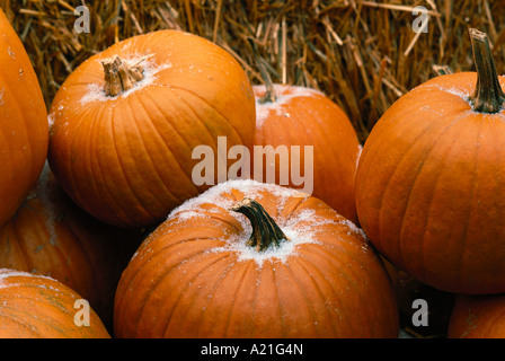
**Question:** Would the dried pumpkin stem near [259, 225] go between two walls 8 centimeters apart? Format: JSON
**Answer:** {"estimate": true}

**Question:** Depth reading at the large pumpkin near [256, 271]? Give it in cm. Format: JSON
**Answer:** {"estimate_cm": 86.2}

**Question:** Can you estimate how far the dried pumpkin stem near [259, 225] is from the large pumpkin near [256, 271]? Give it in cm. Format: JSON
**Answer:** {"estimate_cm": 5.3}

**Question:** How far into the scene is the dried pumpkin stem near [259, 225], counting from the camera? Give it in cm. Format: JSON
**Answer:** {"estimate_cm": 88.9}

